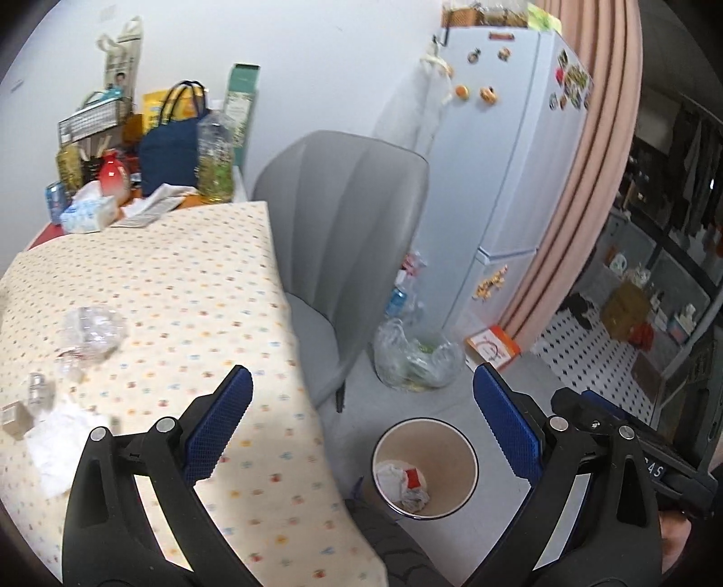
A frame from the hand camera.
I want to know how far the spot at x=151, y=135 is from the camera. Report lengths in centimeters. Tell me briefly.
44.3 centimetres.
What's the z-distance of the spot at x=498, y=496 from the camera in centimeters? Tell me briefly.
74.0 centimetres or so.
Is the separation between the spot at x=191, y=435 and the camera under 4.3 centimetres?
nope
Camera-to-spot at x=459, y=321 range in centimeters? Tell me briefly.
110.9 centimetres or so.
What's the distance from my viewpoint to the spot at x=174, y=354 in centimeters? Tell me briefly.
Estimated at 24.0 centimetres.
